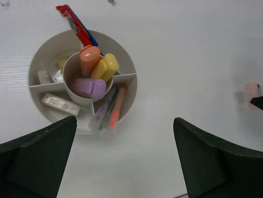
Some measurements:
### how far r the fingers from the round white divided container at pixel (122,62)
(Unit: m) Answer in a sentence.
The distance separating the round white divided container at pixel (122,62) from the fingertips is 0.132 meters.

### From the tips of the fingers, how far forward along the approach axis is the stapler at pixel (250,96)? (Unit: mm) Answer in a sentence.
Looking down the gripper's axis, the fingertips are behind the stapler at pixel (250,96) by 165 millimeters.

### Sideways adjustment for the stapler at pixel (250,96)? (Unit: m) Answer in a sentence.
Laterally, the stapler at pixel (250,96) lies away from the gripper tips by 0.287 meters to the right.

